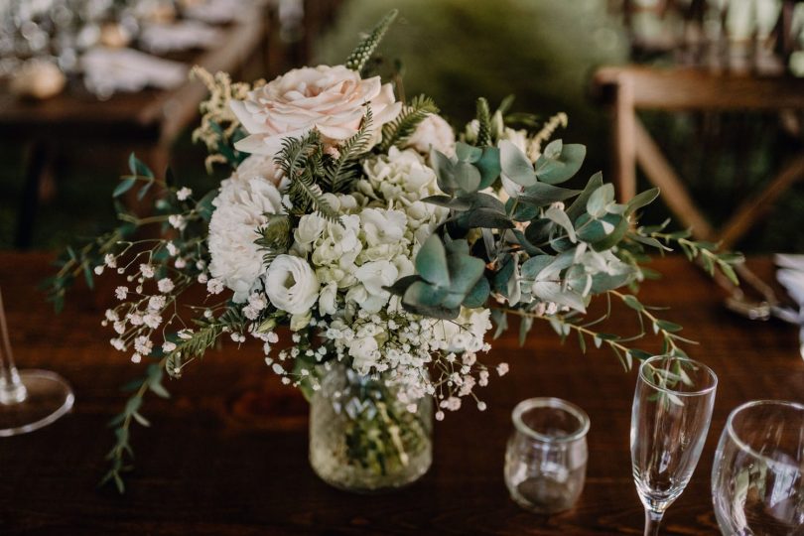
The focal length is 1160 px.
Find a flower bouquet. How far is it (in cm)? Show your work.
Pixel: (368, 255)
Opposite edges: (51, 285), (736, 255)
Span in pixels = sqrt((736 - 51)^2 + (285 - 255)^2) = 686 px
Physical span ≈ 42.6 cm
Depth = focal length * physical span / span in pixels = 1160 * 42.6 / 686 = 72.0 cm
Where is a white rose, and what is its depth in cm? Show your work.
Pixel: (313, 107)
Opposite edges: (239, 119), (392, 93)
Span in pixels = sqrt((392 - 239)^2 + (119 - 93)^2) = 155 px
Physical span ≈ 9.6 cm
Depth = focal length * physical span / span in pixels = 1160 * 9.6 / 155 = 71.8 cm
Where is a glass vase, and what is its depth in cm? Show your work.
Pixel: (367, 433)
Opposite edges: (313, 394), (424, 473)
Span in pixels = sqrt((424 - 313)^2 + (473 - 394)^2) = 136 px
Physical span ≈ 9.7 cm
Depth = focal length * physical span / span in pixels = 1160 * 9.7 / 136 = 82.7 cm
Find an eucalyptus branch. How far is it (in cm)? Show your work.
Pixel: (126, 423)
Opposite edges: (103, 484), (162, 357)
Span in pixels = sqrt((162 - 103)^2 + (484 - 357)^2) = 140 px
Physical span ≈ 10.0 cm
Depth = focal length * physical span / span in pixels = 1160 * 10.0 / 140 = 82.9 cm
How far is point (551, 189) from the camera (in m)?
0.679
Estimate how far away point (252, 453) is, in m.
0.872
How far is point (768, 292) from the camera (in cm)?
108.9
